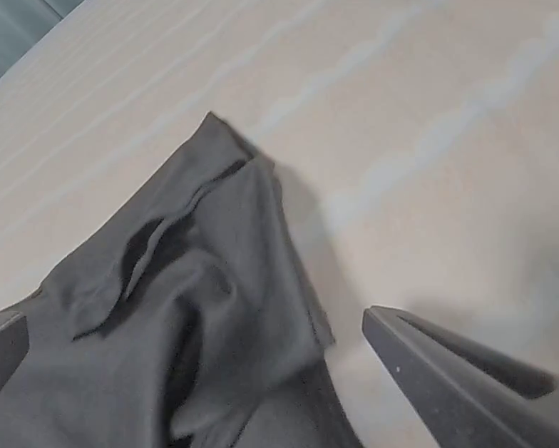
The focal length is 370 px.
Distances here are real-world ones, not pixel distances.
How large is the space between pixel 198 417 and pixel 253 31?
0.26 metres

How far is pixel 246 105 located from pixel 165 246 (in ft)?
0.33

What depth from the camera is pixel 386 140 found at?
16.7 centimetres

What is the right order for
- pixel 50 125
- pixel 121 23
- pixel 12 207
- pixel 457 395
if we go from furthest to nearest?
pixel 121 23 > pixel 50 125 > pixel 12 207 > pixel 457 395

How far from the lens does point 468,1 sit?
175mm

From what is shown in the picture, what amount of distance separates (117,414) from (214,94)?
204mm

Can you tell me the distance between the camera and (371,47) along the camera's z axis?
0.20 meters

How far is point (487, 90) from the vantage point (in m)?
0.15

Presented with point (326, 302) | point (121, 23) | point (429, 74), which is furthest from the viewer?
point (121, 23)

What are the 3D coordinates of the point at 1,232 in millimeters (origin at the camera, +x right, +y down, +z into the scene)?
(-280, 22, 314)

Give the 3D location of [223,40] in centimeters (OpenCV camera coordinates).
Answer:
(-4.2, -15.1, 28.0)

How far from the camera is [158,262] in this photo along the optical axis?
0.19 meters

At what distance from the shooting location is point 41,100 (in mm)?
484

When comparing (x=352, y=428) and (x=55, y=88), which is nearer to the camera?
(x=352, y=428)

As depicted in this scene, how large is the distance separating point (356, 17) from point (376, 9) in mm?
14

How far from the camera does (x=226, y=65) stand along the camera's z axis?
25.8 centimetres

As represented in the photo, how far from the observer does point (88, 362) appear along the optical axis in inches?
6.78

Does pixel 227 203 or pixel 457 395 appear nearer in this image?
pixel 457 395

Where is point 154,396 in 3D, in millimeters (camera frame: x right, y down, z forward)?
(-44, 68, 135)

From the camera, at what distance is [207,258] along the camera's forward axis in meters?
0.17

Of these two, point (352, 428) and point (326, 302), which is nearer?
point (352, 428)

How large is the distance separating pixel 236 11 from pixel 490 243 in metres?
0.28

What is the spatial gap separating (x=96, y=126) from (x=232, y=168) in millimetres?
208
